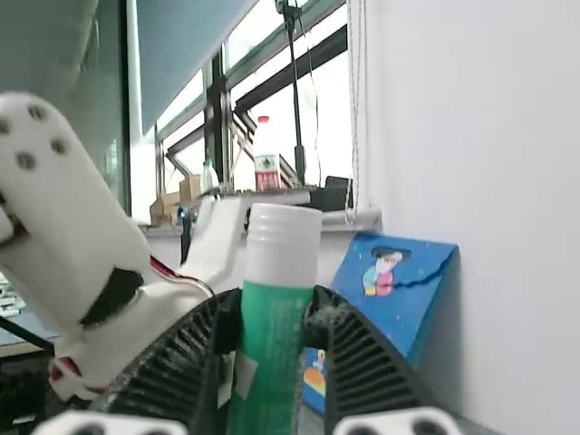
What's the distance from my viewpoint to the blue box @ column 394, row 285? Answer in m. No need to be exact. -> 0.55 m
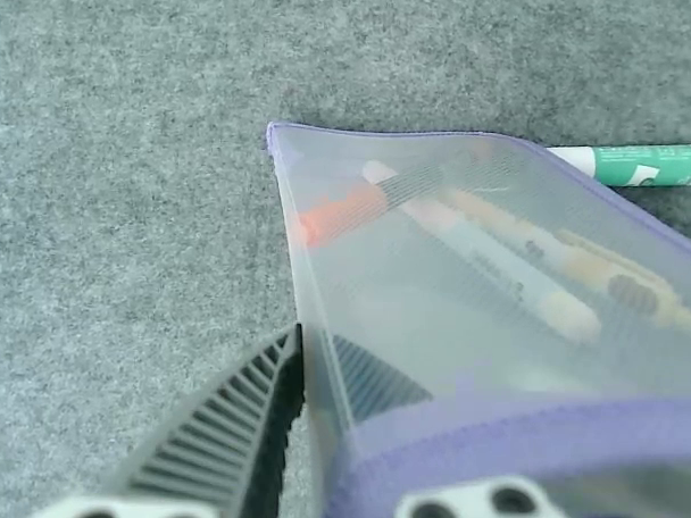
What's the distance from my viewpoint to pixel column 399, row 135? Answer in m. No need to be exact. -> 0.26 m
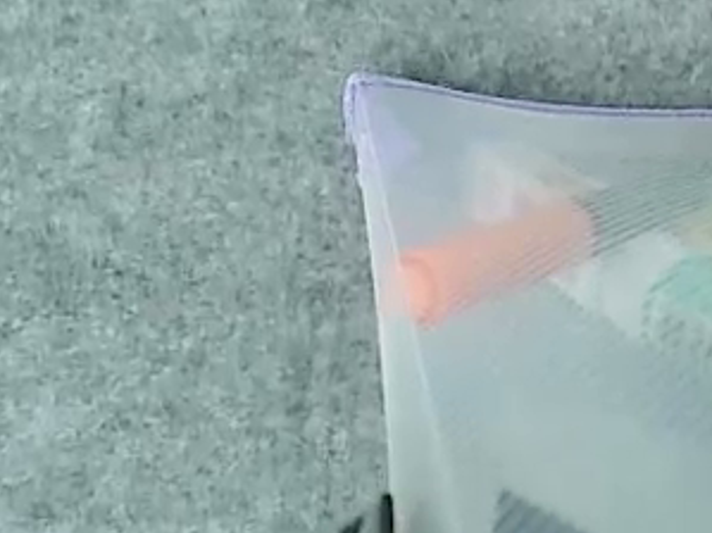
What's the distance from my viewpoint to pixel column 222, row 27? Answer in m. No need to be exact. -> 0.29 m
